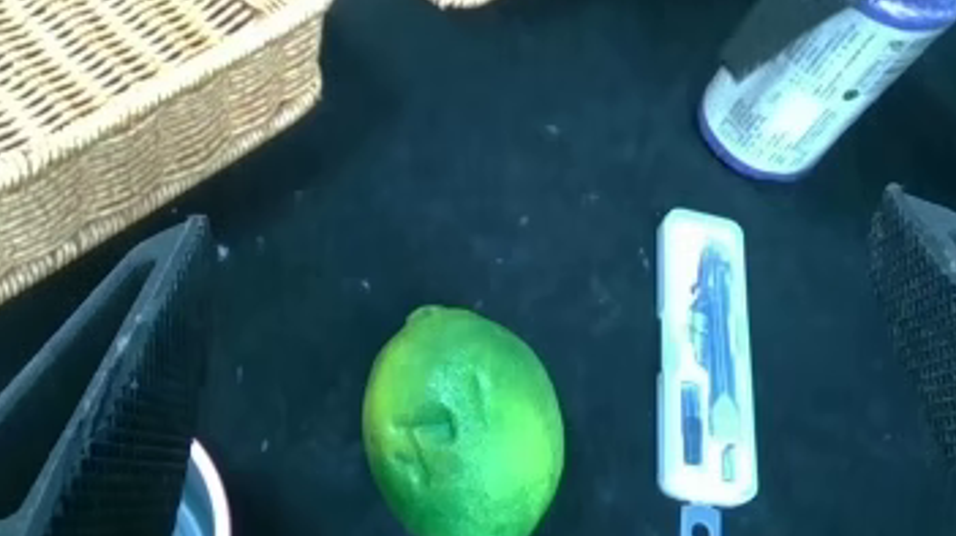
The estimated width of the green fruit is 7.0 cm.
